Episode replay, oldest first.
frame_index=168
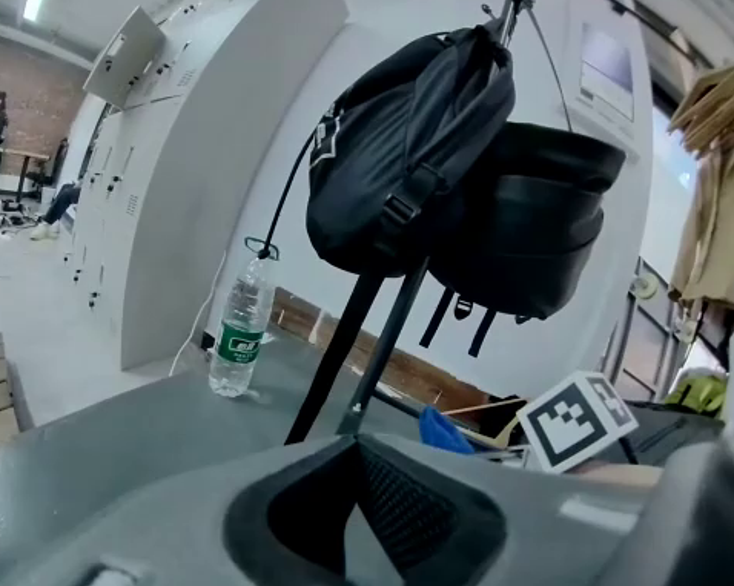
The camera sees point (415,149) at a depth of 237mm.
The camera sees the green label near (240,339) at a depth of 393mm.
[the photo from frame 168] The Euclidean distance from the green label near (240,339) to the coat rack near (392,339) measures 287mm.
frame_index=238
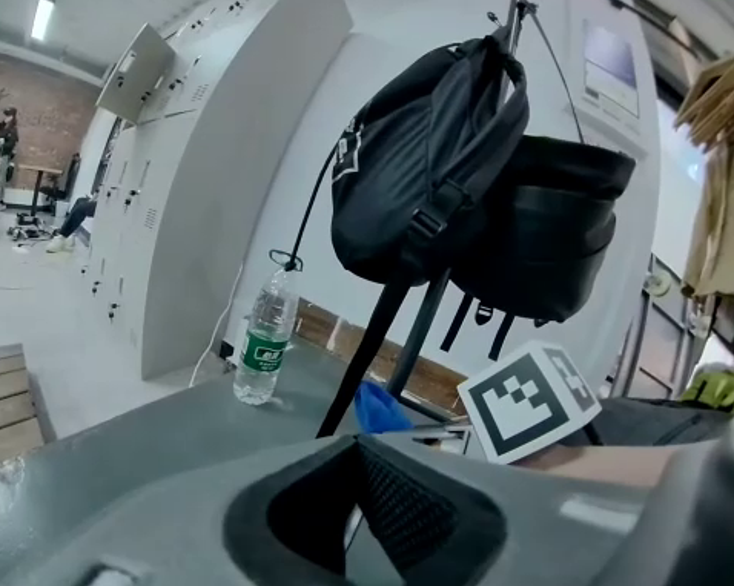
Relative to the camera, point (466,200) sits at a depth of 199mm.
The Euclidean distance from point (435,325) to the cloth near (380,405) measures 604mm.
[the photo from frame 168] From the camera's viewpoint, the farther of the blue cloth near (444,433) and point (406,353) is point (406,353).
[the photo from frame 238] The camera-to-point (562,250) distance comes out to 229mm.
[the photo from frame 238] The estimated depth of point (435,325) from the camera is 803mm.
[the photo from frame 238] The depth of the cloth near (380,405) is 244mm.
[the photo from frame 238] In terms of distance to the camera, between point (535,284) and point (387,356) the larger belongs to point (387,356).
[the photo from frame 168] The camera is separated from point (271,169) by 905mm.
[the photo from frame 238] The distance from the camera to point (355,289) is 873mm.
